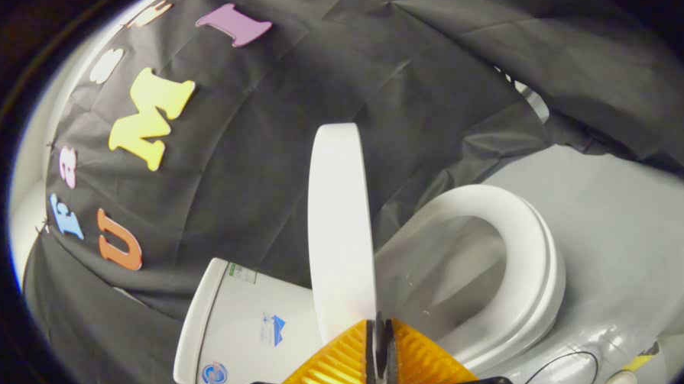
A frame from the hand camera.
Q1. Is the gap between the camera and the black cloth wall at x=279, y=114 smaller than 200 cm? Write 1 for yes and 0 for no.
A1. 1

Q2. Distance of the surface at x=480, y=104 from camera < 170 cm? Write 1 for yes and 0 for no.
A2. 1

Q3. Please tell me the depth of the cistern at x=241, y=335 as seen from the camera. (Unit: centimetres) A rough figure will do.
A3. 36

